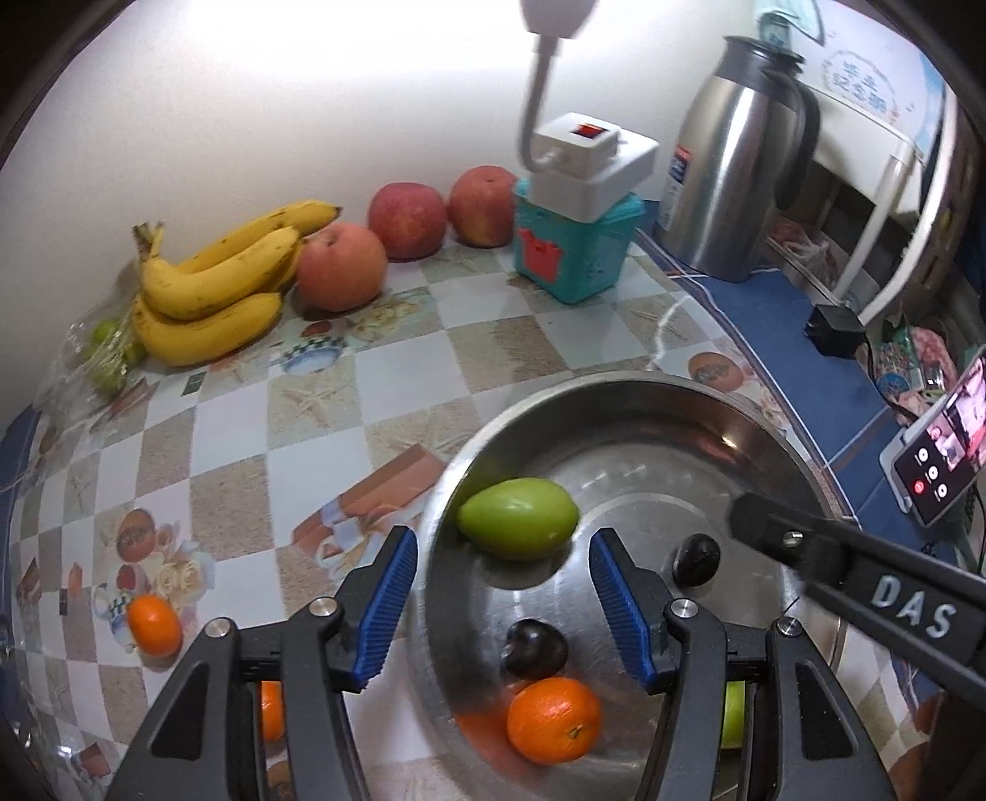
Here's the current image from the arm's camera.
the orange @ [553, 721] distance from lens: 113 millimetres
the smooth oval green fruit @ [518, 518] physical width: 47 millimetres
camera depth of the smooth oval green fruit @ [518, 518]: 158 millimetres
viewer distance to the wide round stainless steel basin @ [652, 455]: 213 millimetres
